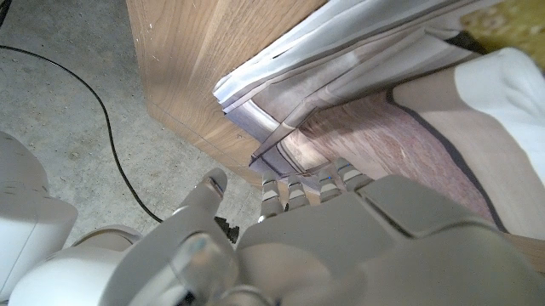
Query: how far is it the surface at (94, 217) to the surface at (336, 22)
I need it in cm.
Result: Roughly 101.5 cm in a straight line.
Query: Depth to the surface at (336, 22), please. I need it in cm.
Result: Roughly 15.2 cm from the viewpoint.
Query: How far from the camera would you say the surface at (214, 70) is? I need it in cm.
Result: Its depth is about 29.7 cm.
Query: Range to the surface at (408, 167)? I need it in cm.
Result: The camera is 24.5 cm from the surface at (408, 167).
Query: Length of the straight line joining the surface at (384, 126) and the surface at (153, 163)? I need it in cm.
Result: I'd say 92.1 cm.
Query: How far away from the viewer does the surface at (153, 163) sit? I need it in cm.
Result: Estimated at 86.0 cm.
